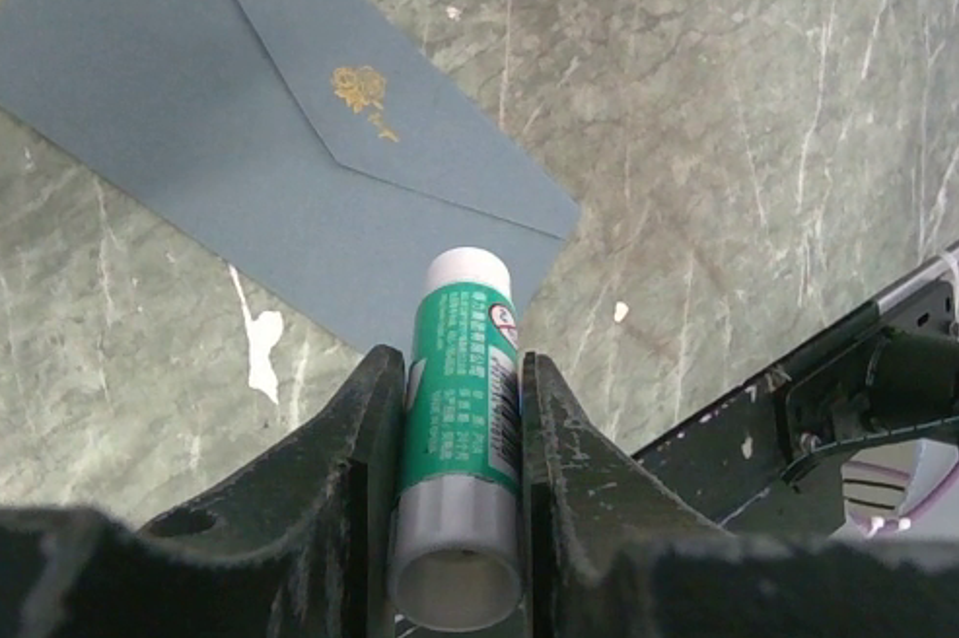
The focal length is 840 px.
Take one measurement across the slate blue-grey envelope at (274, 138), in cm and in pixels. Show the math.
Actual size ≈ 10.9 cm
Opposite edges: (190, 235), (382, 17)
Size in pixels = √((382 − 190)² + (235 − 17)²) = 290 px
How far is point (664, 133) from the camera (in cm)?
41.8
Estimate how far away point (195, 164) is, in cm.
28.2
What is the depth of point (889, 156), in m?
0.55
